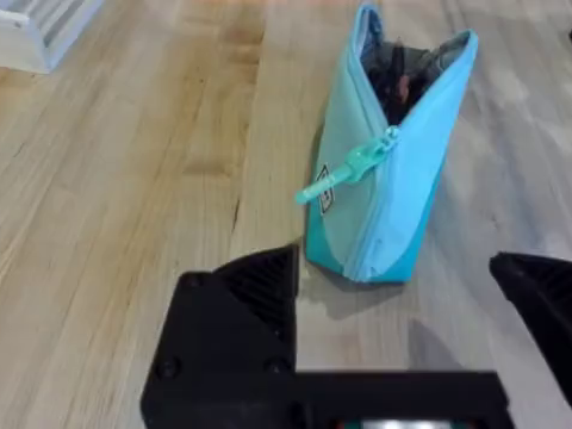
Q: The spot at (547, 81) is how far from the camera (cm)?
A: 47.6
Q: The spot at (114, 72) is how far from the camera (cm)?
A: 40.7
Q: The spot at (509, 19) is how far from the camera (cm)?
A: 54.8
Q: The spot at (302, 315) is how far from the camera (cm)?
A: 28.7
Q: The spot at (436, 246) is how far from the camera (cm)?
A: 33.1
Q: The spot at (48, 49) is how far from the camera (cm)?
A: 38.8
